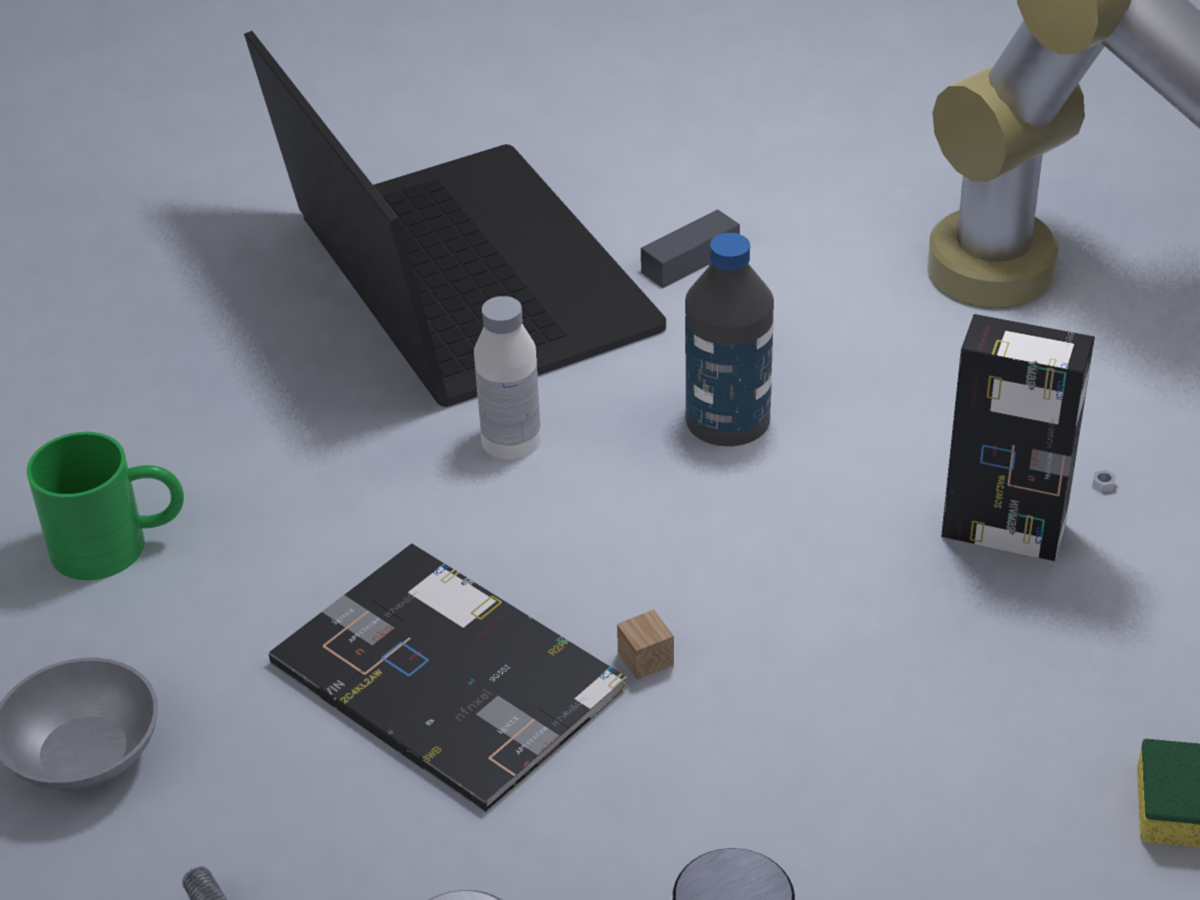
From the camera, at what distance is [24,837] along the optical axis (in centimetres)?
144.8

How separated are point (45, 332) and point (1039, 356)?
854 millimetres

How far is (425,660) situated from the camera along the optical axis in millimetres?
1543

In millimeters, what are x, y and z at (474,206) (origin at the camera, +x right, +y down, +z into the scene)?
(-113, -219, 1957)

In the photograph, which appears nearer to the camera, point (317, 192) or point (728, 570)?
point (728, 570)

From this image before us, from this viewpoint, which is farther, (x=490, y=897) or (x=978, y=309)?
(x=978, y=309)

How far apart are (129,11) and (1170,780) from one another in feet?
4.518

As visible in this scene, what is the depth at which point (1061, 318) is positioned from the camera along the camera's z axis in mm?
1831

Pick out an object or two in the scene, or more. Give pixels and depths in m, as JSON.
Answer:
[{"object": "bottle", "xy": [507, 382], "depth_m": 1.665}, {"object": "laptop", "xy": [455, 249], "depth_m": 1.907}]

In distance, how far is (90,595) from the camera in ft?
5.305

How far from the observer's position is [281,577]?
1625 millimetres

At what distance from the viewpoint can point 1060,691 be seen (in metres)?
1.519

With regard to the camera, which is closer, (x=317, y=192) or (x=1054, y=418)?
(x=1054, y=418)

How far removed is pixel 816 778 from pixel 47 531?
0.595 metres

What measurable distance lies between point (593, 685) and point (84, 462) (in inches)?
17.04

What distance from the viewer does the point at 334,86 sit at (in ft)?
7.013

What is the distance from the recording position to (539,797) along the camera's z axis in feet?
4.793

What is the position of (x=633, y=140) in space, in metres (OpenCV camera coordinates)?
(0.032, -0.292, 2.051)
